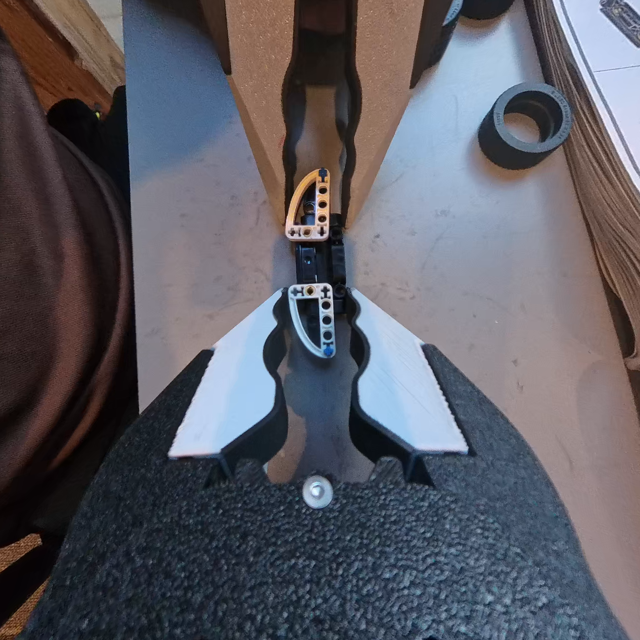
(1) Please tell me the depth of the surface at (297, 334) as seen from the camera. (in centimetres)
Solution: About 15.3 centimeters.
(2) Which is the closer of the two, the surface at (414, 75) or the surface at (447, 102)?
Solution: The surface at (414, 75) is in front.
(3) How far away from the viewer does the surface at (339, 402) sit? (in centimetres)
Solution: Somewhere near 14.9 centimeters.
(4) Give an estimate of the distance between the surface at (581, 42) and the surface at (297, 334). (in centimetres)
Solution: About 22.2 centimeters.
